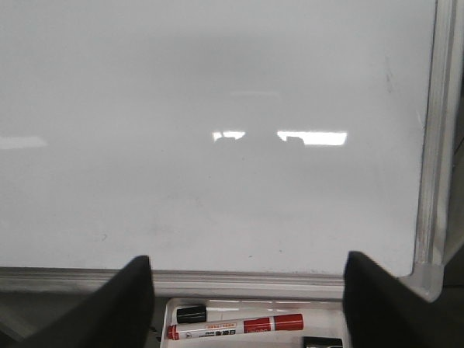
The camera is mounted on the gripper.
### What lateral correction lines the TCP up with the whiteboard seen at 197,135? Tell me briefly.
It's 3.5 centimetres to the left.

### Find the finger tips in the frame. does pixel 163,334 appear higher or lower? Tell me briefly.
Pixel 163,334 is lower in the frame.

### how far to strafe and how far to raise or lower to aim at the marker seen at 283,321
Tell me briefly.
Translate 2.5 centimetres to the right and 12.5 centimetres down.

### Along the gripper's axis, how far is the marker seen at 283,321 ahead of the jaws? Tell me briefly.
Around 12.5 centimetres forward.

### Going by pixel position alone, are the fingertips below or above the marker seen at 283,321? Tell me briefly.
In the picture, the fingertips are above the marker seen at 283,321.

